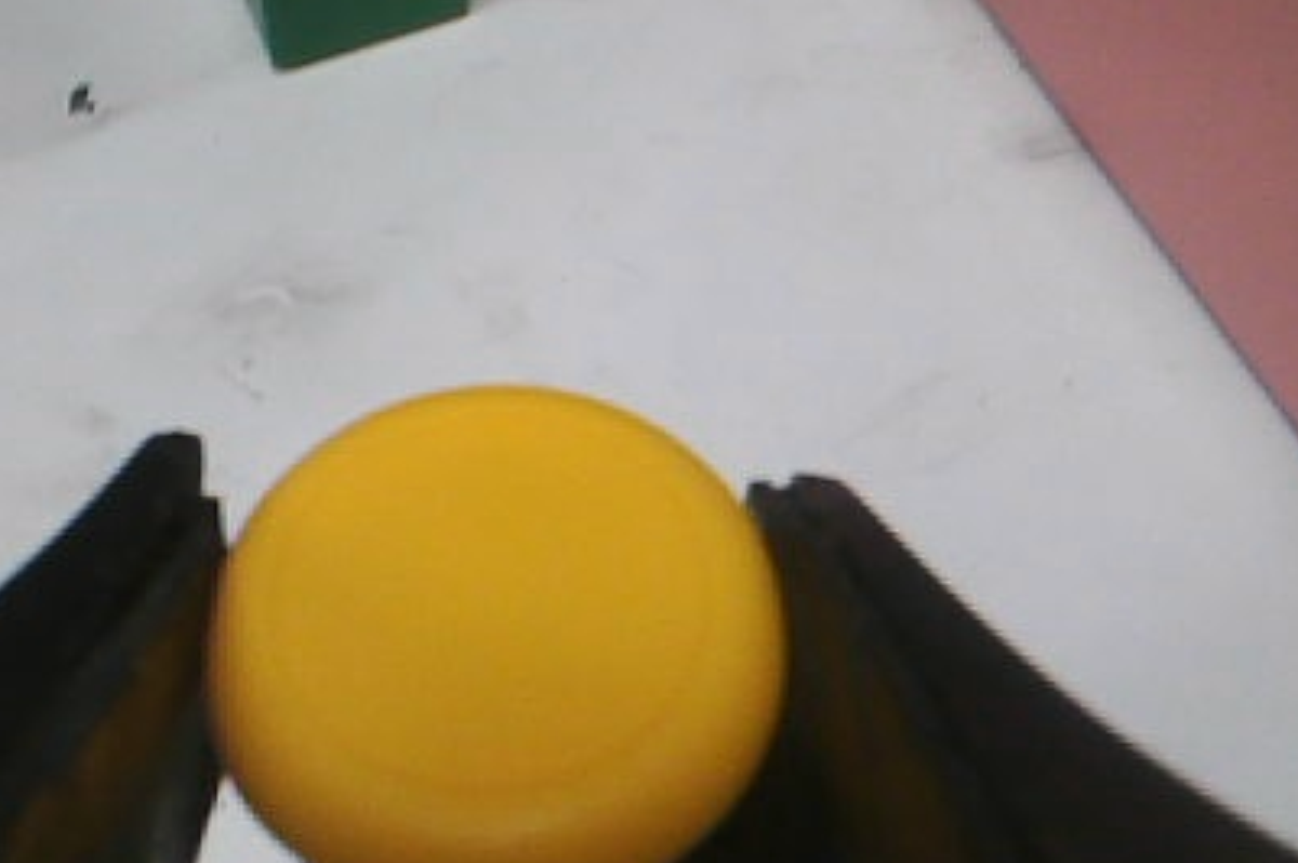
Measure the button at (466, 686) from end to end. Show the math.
Real span ≈ 3.7 cm
Opposite edges: (301, 858), (693, 452)
Span in pixels = √((693 − 301)² + (858 − 452)²) = 564 px
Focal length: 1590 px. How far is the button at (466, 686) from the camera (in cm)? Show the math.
Depth = focal length × real span ÷ span in pixels = 1590 × 3.7 ÷ 564 = 10.4 cm
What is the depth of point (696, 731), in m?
0.098
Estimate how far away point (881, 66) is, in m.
0.374
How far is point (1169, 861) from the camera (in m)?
0.071
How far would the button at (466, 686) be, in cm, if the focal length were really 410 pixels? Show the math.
Depth = focal length × real span ÷ span in pixels = 410 × 3.7 ÷ 564 = 2.7 cm
